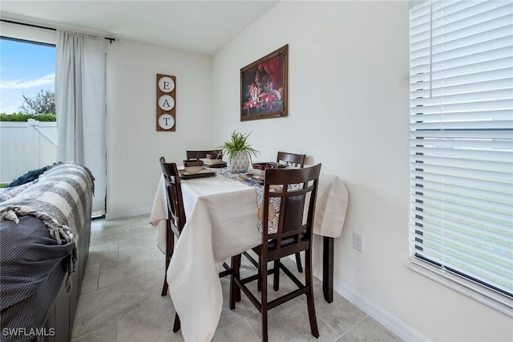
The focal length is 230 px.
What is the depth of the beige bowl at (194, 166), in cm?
163.7
